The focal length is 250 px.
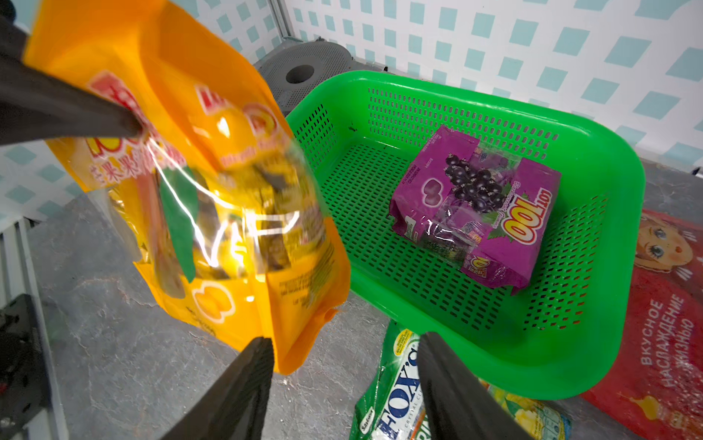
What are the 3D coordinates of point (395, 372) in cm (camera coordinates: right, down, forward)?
(4.4, 14.2, 25.4)

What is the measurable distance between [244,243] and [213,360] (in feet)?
0.891

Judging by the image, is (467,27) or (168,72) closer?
(168,72)

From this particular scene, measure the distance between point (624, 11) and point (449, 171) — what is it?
271 mm

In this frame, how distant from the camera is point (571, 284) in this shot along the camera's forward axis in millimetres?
228

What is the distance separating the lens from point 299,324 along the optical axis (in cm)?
12.9

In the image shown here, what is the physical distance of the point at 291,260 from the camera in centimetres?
11.7

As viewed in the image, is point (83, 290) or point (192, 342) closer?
point (192, 342)

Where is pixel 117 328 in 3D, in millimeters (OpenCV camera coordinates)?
(-326, 141, 340)

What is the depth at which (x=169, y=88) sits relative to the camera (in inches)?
3.28

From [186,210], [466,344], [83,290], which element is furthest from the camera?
[83,290]

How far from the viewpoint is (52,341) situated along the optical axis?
34.7 centimetres

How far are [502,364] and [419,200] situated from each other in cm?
16.0

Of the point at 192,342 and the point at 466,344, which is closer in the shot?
the point at 466,344

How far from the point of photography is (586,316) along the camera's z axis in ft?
0.643

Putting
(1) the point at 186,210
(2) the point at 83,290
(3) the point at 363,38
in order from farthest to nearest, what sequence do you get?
1. (3) the point at 363,38
2. (2) the point at 83,290
3. (1) the point at 186,210

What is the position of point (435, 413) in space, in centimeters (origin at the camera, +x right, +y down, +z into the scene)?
(2.7, 5.7, 8.2)

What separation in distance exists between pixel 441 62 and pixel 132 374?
672 mm

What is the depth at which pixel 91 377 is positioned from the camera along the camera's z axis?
0.315 m

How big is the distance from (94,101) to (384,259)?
0.956 feet

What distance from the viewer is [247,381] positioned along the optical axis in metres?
0.073

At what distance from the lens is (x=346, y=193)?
39.2 centimetres

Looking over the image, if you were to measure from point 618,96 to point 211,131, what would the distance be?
0.514m
